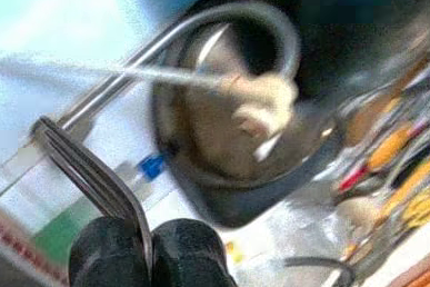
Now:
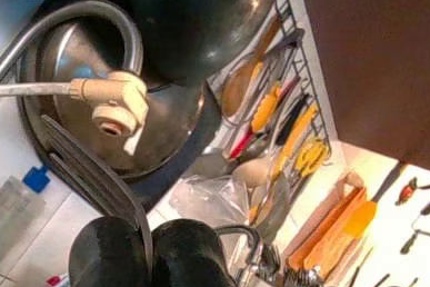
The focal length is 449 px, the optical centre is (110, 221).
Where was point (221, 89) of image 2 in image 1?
[349, 118]
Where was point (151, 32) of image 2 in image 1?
[309, 42]
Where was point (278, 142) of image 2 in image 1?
[393, 185]
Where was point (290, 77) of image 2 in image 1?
[423, 120]
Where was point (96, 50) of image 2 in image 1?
[239, 54]
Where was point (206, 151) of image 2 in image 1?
[316, 178]
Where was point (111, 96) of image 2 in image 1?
[260, 97]
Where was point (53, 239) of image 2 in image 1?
hidden
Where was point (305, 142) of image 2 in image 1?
[420, 192]
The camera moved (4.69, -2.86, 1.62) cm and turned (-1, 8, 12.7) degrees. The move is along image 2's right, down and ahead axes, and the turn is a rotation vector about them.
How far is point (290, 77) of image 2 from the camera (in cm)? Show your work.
In image 1: (423, 120)
Lens distortion: too large to triangulate
Depth ≈ 77.0 cm
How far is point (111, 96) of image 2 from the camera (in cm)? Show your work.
In image 1: (260, 97)
Lens distortion: small
Corrected for the turn = (260, 97) rotated by (1, -8, -12.7) degrees = (164, 70)
Disparity in x = 164 - 111 = 53 px
Pixels from centre = 164 - 110 = 54 px
Depth = (focal length · move right - pixels from centre · move ahead) / disparity = (449 · 4.69 - 54 · 1.62) / 53 = (2105.81 - 87.48) / 53 = 2018.33 / 53 = 38.1 cm
